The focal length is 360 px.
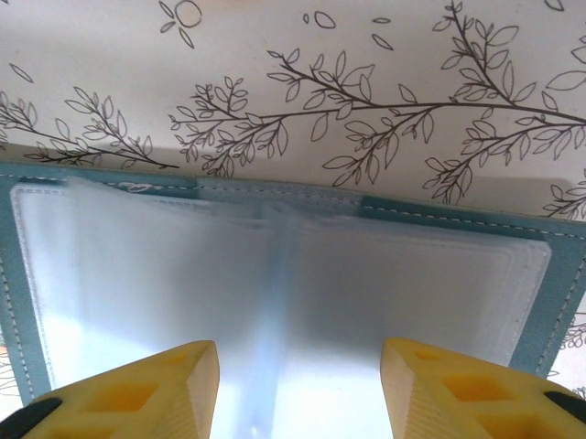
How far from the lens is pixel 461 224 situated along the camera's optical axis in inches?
3.73

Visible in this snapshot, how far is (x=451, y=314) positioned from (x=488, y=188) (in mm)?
37

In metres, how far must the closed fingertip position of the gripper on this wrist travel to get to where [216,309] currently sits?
0.028

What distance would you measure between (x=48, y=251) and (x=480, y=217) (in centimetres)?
11.9

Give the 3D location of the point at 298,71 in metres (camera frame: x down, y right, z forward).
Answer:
(-0.035, 0.001, 0.084)

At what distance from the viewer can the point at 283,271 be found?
3.86 inches

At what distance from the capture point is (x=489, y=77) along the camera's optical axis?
84mm

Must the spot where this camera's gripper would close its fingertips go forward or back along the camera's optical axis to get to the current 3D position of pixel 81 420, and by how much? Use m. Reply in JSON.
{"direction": "back", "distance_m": 0.036}

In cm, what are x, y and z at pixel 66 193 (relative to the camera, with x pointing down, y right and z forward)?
(-0.7, -6.0, 9.3)

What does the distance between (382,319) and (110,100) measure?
93 mm

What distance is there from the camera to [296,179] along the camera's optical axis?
0.309 ft

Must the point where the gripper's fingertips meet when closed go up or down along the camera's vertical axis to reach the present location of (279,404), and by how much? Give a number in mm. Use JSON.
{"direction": "down", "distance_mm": 25}

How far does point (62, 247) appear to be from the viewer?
0.099 metres

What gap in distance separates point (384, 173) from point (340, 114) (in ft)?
0.062

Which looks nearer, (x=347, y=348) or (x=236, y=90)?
(x=236, y=90)

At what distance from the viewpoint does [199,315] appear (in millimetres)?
105

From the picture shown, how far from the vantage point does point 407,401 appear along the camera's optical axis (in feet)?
0.243

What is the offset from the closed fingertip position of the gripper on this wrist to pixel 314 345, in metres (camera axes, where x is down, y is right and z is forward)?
(0.002, 0.004, 0.014)

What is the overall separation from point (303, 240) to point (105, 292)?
0.197 feet

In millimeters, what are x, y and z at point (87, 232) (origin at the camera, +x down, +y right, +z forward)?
(4, -57, 97)

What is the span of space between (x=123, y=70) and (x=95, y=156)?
0.024 meters

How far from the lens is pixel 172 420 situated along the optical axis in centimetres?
6.2

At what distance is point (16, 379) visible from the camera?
0.380ft
